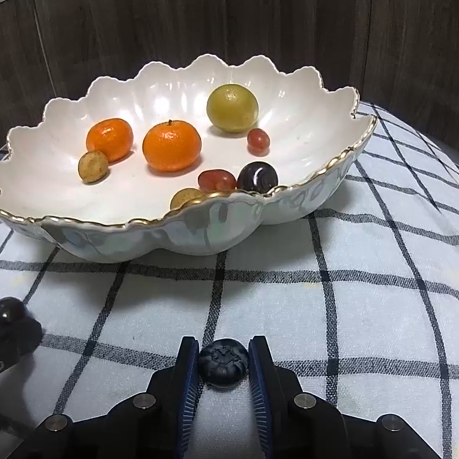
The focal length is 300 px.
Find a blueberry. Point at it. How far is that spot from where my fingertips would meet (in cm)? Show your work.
Where the fingertips would meet: pixel (225, 346), depth ~ 12.9 cm
Blueberry: pixel (223, 362), depth ~ 11.7 cm
Ahead = object depth - fingertip depth = 11.7 - 12.9 = -1.2 cm
Right of the fingertips ~ -0.1 cm
Down from the fingertips ~ 0.4 cm
Total distance = sqrt(ahead**2 + right**2 + down**2) = sqrt((-1.2)**2 + (-0.1)**2 + 0.4**2) = 1.3 cm
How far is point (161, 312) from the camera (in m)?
0.150
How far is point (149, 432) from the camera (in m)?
0.068
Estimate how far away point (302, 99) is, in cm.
23.1
